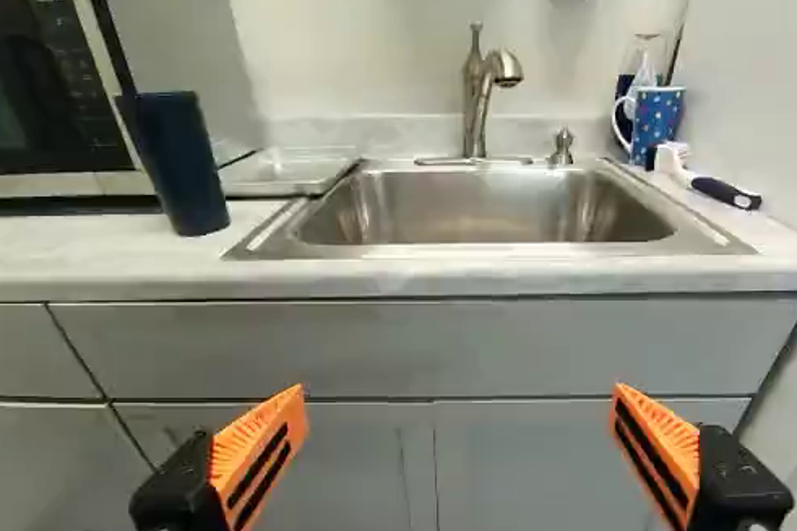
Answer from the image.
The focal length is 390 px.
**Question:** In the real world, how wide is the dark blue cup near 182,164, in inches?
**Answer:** around 3.3 in

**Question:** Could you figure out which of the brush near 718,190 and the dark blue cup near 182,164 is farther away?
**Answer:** the brush

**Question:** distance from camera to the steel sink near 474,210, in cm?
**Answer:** around 86.7 cm

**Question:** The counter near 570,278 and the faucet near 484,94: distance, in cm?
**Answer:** around 48.8 cm

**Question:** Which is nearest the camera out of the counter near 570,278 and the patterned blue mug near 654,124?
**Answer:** the counter

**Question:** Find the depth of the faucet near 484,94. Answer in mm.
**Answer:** around 744 mm

